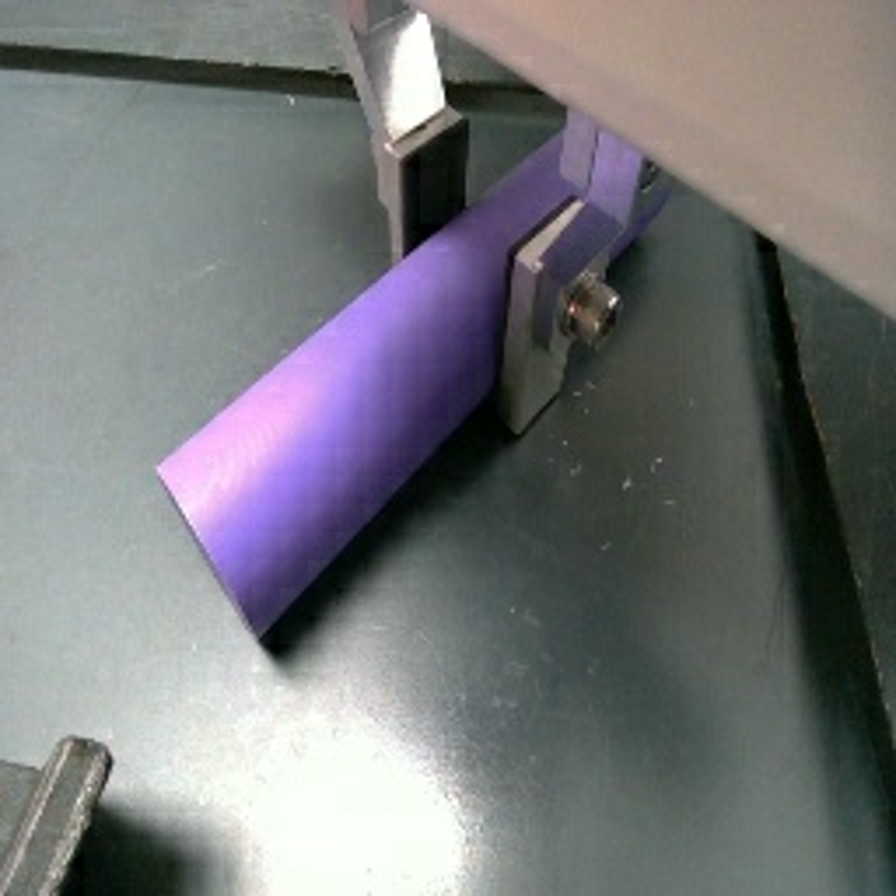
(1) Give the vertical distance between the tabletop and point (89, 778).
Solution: It's 1.4 inches up.
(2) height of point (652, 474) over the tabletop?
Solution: Its height is 0.0 inches.
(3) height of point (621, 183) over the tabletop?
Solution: Its height is 2.0 inches.
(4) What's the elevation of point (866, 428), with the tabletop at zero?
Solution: Its height is 0.7 inches.
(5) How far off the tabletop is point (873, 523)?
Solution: Its height is 0.6 inches.
